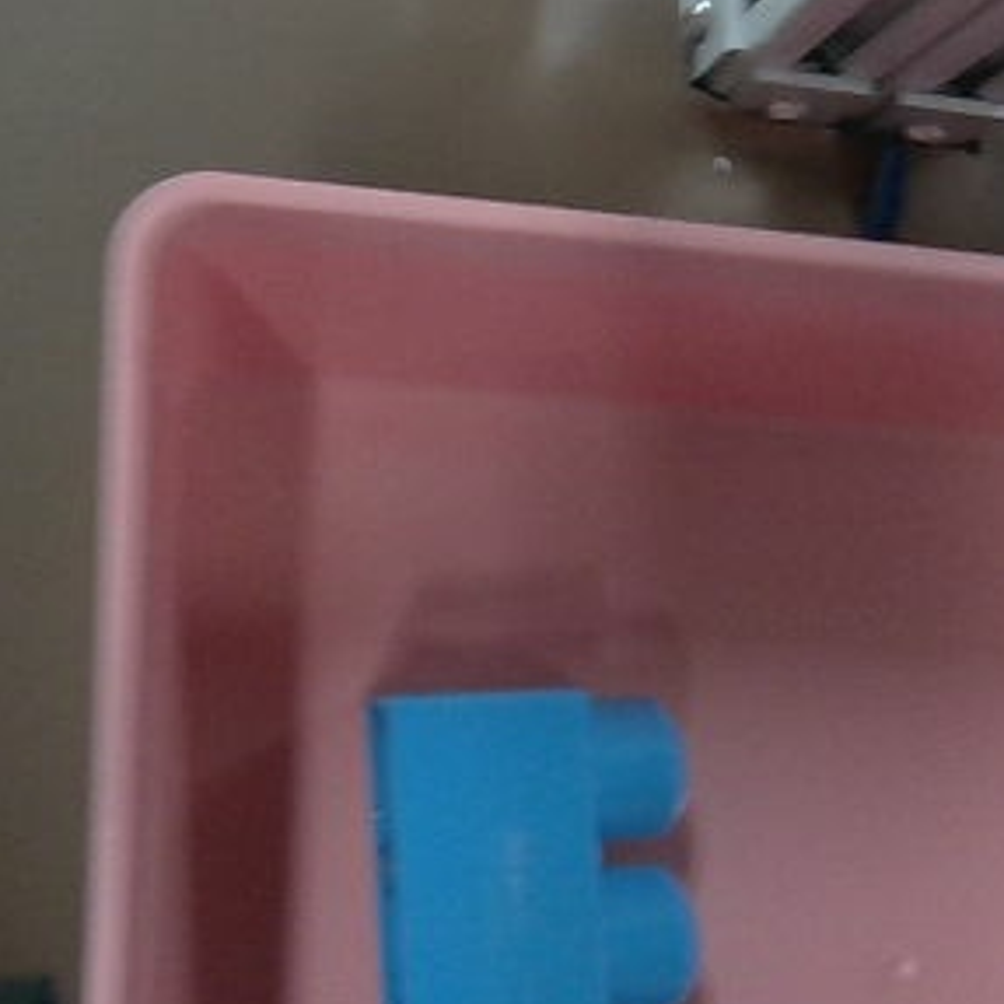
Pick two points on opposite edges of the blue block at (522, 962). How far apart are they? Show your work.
Actual span ≈ 5.8 cm
Endpoints: (386, 970), (693, 953)
Span in the image = √((693 - 386)² + (970 - 953)²) = 307 px
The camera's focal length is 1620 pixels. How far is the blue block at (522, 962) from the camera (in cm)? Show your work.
Depth = focal length · actual span / span in the image = 1620 · 5.8 / 307 = 30.6 cm
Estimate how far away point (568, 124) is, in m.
0.347
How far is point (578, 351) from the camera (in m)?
0.303
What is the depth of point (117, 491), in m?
0.219
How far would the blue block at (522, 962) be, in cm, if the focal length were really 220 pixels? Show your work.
Depth = focal length · actual span / span in the image = 220 · 5.8 / 307 = 4.2 cm
